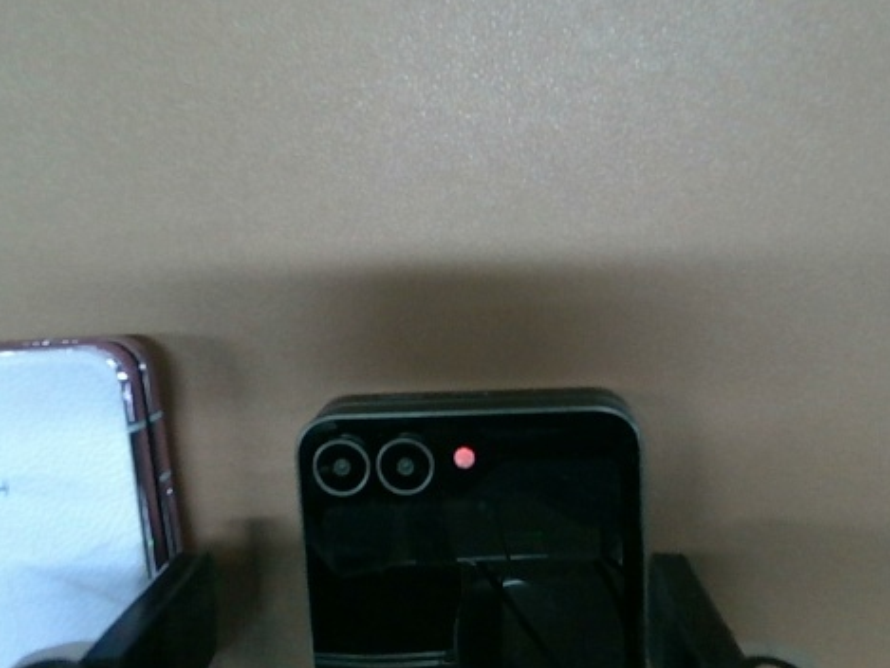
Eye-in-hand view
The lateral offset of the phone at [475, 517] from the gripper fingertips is 0.4 in right.
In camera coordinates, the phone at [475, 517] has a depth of 5.4 in.
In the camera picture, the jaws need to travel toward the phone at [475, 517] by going up.
